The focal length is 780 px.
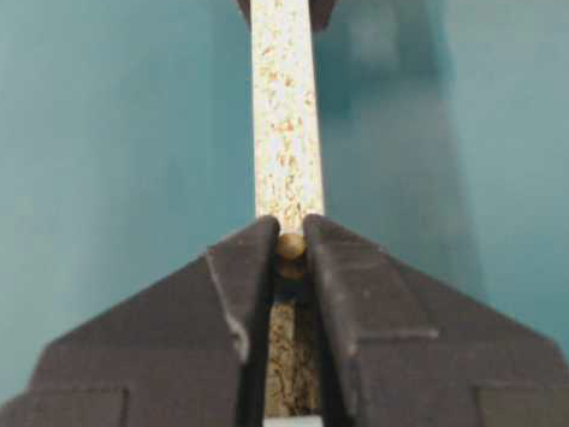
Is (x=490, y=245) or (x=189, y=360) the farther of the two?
(x=490, y=245)

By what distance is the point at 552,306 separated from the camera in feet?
0.614

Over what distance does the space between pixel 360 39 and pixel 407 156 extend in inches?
1.60

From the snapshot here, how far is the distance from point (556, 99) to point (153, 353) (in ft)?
0.516

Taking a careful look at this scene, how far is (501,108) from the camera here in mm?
211

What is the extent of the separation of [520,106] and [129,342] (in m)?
0.151

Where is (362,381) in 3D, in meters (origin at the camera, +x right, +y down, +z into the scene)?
(0.008, 0.018, 0.084)

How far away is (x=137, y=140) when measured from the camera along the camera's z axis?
222 mm

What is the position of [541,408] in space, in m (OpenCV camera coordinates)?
(0.026, 0.020, 0.078)

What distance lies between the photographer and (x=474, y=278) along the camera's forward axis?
191 millimetres

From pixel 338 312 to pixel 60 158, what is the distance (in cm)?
14.5

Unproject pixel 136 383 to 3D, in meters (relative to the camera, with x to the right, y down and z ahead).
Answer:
(-0.016, 0.018, 0.083)

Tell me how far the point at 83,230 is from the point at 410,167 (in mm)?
90

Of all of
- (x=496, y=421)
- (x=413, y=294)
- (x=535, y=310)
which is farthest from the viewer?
(x=535, y=310)

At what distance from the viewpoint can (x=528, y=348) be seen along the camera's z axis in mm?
88

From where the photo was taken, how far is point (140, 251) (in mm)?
208

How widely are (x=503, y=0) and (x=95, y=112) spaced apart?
0.122m

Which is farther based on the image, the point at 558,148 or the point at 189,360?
the point at 558,148

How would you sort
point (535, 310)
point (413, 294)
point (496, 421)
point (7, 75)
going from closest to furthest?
point (496, 421) → point (413, 294) → point (535, 310) → point (7, 75)

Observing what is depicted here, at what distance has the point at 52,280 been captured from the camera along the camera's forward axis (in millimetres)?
208

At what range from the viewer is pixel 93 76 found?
23.2 cm

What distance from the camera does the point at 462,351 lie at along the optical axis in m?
0.088

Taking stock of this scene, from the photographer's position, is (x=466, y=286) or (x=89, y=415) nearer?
(x=89, y=415)
